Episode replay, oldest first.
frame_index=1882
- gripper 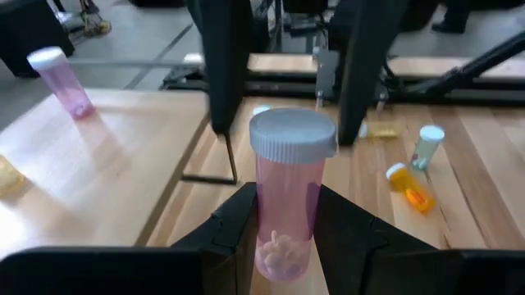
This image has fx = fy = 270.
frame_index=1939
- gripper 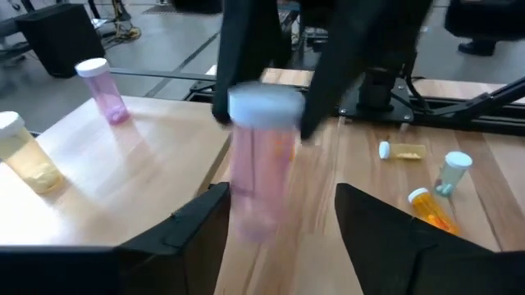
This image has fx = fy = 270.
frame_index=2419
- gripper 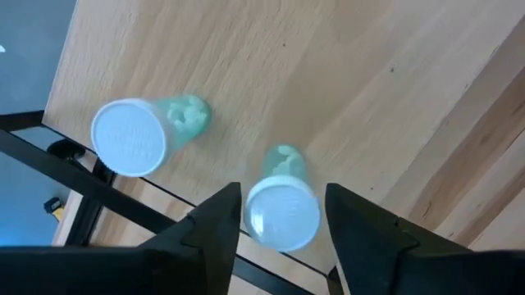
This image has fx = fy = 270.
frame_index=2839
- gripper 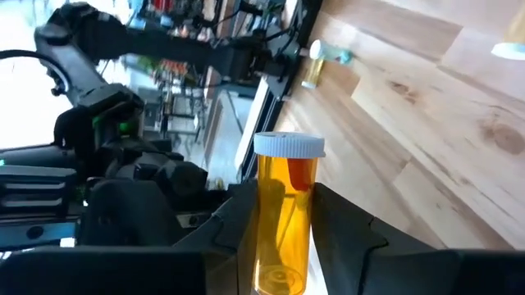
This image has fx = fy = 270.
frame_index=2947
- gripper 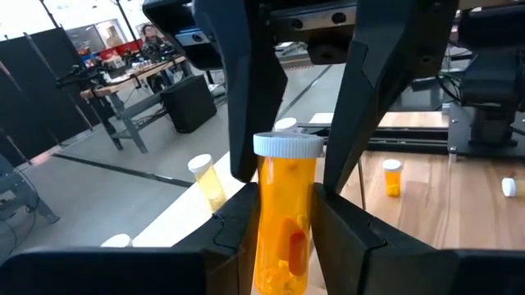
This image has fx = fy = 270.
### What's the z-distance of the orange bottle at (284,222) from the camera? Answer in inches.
3.8

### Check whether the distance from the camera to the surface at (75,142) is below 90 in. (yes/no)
No.

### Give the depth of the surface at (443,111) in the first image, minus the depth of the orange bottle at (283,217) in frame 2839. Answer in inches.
13.9

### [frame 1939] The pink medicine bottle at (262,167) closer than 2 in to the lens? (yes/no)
No.

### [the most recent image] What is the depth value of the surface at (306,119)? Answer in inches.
106.0

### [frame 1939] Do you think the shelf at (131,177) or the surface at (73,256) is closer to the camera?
surface at (73,256)

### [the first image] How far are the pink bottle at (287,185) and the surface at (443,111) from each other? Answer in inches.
18.7

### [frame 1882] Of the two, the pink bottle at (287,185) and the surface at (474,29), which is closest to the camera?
pink bottle at (287,185)

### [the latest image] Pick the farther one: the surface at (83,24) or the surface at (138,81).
surface at (83,24)

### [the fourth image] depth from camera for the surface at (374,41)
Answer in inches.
14.5

